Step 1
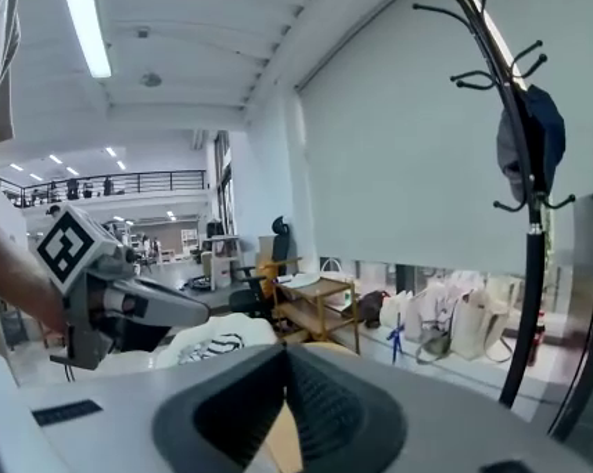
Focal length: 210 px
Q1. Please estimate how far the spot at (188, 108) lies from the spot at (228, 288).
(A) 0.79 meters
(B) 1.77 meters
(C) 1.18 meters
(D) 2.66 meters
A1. (D)

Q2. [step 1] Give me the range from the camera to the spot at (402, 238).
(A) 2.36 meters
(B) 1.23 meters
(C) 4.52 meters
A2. (B)

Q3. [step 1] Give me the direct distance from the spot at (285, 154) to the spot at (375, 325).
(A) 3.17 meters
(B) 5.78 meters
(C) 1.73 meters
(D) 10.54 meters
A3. (C)

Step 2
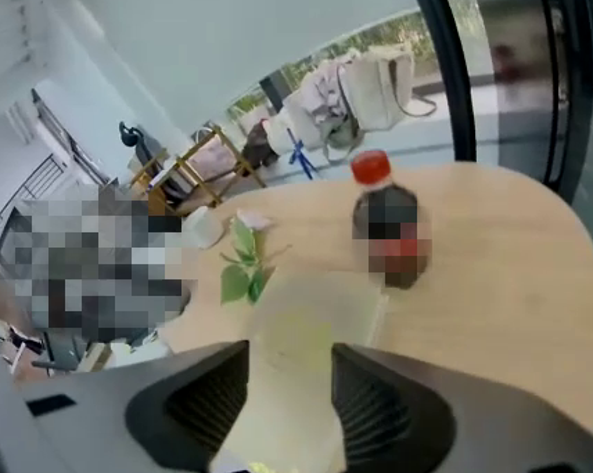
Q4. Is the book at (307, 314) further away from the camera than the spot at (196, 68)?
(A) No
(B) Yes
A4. (A)

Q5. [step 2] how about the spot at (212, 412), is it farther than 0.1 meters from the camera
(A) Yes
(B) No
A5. (B)

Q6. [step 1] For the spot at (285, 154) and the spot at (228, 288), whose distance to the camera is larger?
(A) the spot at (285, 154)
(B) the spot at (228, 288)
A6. (B)

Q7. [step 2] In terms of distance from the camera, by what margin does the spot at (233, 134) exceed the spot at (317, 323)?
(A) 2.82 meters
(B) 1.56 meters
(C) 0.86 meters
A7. (B)

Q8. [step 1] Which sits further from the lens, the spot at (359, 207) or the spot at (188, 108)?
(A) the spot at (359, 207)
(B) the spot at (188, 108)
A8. (B)

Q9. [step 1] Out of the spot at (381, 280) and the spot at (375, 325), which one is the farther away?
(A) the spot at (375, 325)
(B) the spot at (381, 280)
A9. (B)

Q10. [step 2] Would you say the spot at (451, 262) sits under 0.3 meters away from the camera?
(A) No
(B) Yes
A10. (B)

